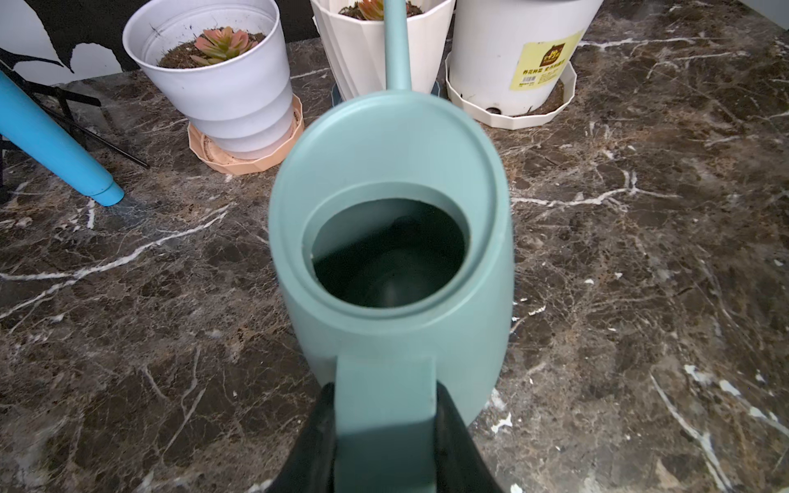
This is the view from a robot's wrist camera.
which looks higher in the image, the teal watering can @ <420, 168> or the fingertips The teal watering can @ <420, 168>
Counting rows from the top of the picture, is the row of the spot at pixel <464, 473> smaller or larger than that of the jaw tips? Larger
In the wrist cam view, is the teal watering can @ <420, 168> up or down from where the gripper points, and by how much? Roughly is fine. Up by 66 millimeters
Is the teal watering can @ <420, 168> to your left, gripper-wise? Nope
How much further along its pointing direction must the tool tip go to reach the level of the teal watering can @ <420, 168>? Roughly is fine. Roughly 29 millimeters
